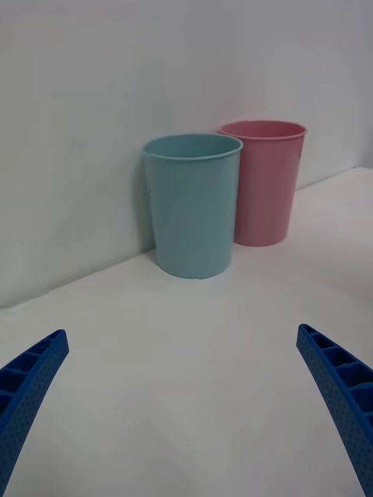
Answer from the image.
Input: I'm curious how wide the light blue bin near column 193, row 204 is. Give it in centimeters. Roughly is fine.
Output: ~15 centimeters
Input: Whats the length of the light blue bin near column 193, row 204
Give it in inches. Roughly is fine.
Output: ~11 inches
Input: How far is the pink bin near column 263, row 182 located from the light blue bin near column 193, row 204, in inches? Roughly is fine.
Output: ~7 inches
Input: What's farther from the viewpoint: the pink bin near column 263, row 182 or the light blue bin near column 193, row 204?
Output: The pink bin
